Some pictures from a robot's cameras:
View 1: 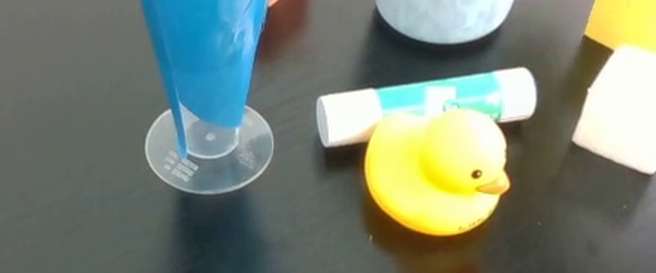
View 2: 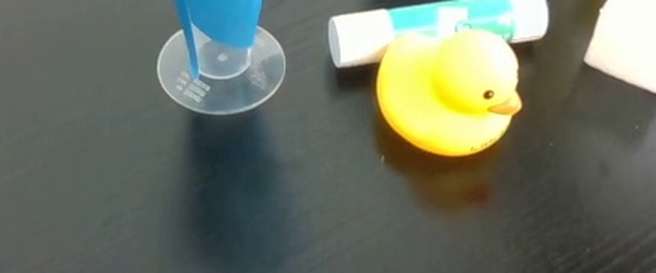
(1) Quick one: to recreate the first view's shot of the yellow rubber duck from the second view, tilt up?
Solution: Yes.
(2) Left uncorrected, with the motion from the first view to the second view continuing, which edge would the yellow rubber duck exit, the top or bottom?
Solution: Top.
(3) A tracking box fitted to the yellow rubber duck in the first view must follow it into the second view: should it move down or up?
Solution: Up.
